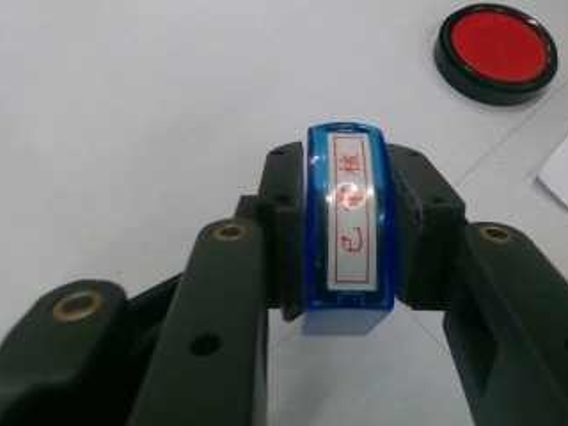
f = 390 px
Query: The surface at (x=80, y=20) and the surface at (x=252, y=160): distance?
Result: Close to 13.9 cm.
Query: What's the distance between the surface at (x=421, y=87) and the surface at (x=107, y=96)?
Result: It comes to 16.9 cm.
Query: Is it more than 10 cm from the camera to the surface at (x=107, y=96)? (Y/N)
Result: Y
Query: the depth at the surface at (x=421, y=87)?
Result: Somewhere near 21.1 cm.
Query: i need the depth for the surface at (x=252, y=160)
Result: 19.1 cm from the camera.
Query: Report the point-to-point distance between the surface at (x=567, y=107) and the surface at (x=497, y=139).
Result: About 5.2 cm, straight-line.
